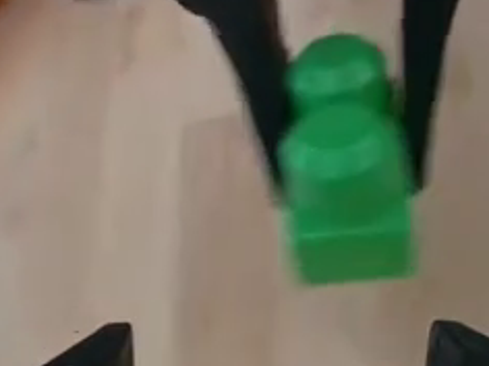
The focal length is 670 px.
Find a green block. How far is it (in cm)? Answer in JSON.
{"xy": [342, 147], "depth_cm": 15.0}
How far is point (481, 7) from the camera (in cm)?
30.3
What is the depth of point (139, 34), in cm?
39.7
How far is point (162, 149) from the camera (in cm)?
34.5
